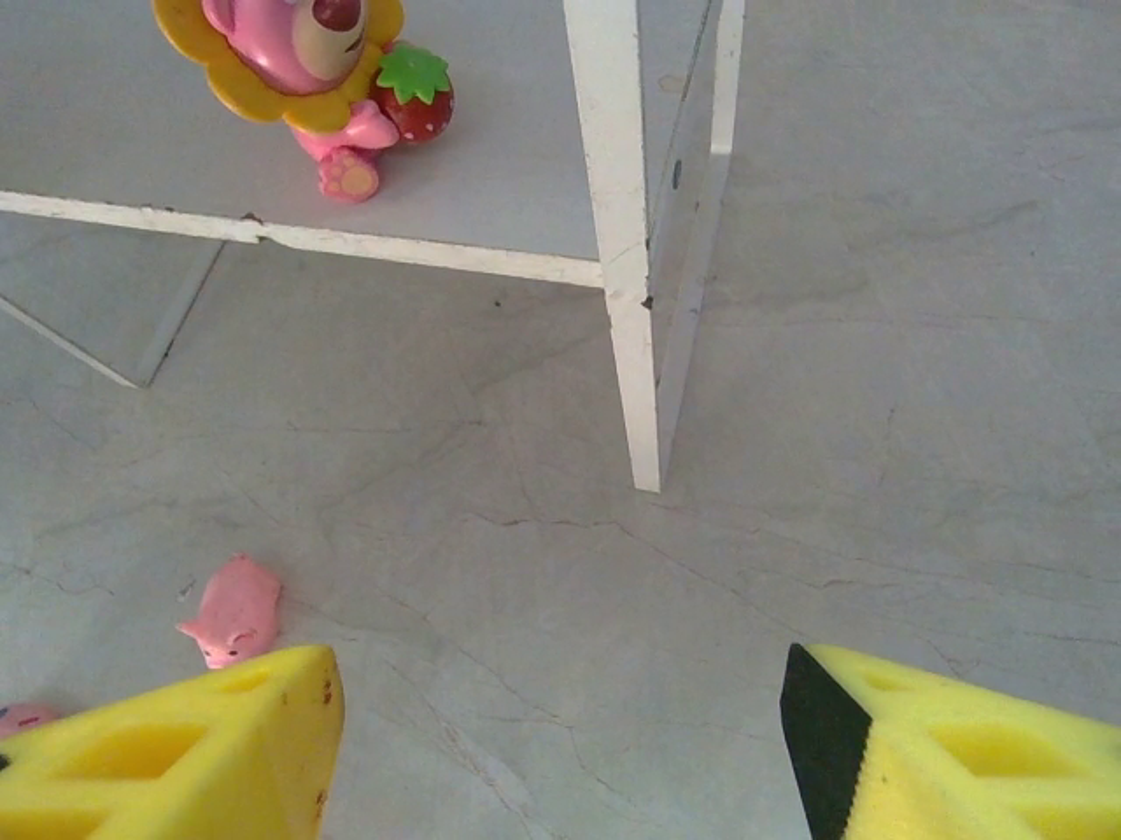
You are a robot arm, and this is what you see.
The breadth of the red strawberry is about 0.018 m.
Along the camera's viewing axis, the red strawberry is 0.168 m out.
